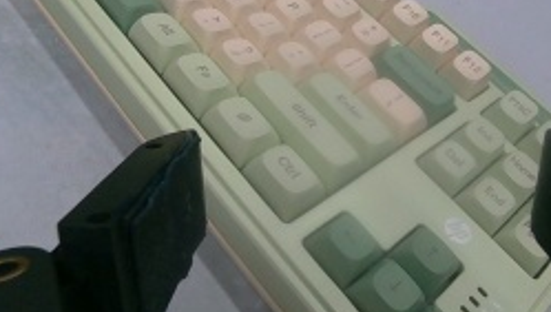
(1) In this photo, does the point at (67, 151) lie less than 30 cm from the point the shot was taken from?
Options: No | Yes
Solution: Yes
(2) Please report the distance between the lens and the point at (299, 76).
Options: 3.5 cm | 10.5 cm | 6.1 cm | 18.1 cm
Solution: 18.1 cm
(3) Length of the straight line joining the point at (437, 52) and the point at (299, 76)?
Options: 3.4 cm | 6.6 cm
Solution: 6.6 cm
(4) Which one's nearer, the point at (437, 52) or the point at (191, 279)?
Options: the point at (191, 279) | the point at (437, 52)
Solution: the point at (191, 279)
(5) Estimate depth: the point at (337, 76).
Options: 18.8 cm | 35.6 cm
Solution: 18.8 cm
